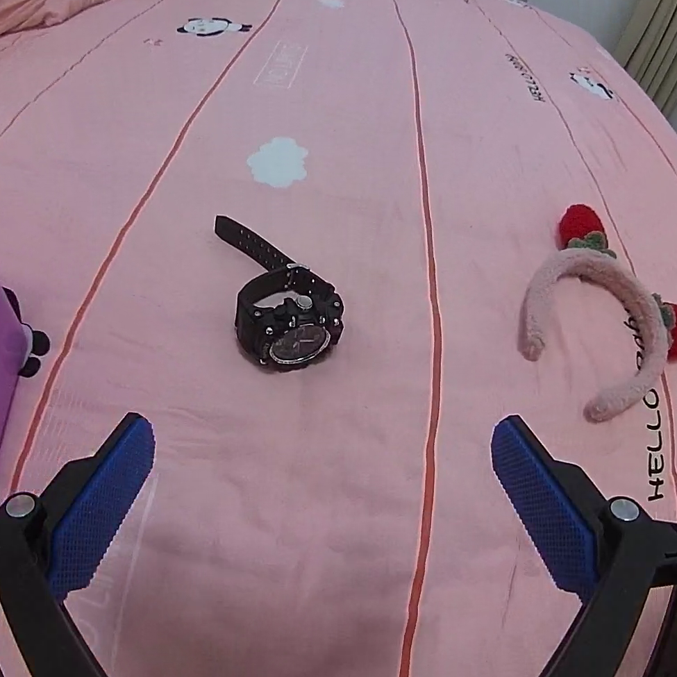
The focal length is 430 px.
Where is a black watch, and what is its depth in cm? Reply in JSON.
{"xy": [289, 321], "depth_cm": 24.4}
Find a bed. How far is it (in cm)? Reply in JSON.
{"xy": [359, 126], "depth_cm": 44.5}
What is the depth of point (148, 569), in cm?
18.6
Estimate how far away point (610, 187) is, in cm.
46.4
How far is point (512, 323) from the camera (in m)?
0.316
